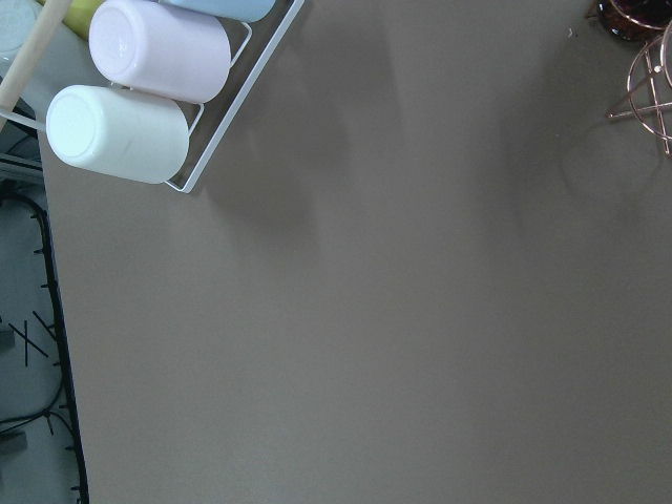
Tell me how far into the scene pixel (353, 415) sits, measured from the camera. Answer: 464 mm.
Where along the depth axis is pixel (234, 339), counting from the camera? Answer: 490 mm.
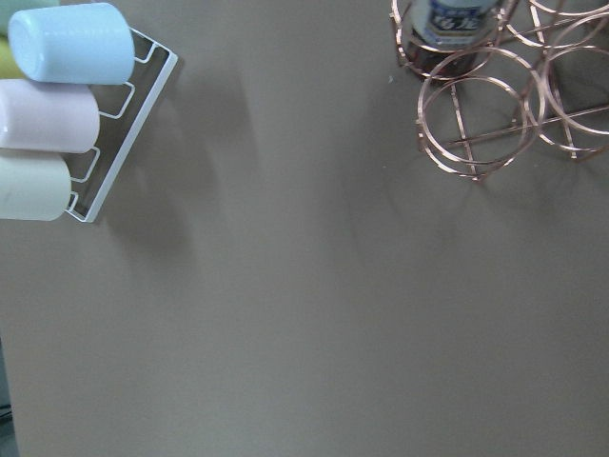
Tell me how far into the scene pixel (284, 431) sits, measured from the camera. Answer: 472 mm.
Where along the depth axis is pixel (444, 54), counting from the camera? Answer: 354 mm.
